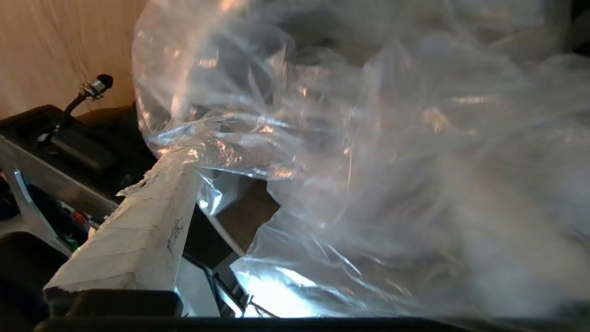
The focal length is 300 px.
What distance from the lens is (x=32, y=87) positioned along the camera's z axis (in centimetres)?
80.9

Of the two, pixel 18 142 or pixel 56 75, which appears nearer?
pixel 18 142

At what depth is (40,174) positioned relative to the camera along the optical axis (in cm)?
43.7

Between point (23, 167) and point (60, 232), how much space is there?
0.247 meters

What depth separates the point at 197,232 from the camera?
442 millimetres

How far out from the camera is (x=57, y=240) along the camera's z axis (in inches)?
25.14

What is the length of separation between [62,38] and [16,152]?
0.330 m

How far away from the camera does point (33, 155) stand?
40.3cm

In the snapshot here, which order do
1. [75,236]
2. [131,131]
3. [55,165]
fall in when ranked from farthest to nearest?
[75,236] → [131,131] → [55,165]

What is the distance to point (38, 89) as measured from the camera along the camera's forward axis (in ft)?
2.631

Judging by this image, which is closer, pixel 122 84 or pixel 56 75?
pixel 122 84

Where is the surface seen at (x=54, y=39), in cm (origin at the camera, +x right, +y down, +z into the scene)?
(-51.7, -27.6, 63.5)

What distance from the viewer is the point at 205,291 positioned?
0.483 m

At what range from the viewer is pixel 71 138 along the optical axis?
16.80 inches

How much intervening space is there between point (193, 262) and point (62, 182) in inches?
8.42

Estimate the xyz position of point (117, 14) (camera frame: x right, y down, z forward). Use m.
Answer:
(-0.306, -0.265, 0.508)

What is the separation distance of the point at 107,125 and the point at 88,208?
14.1 cm
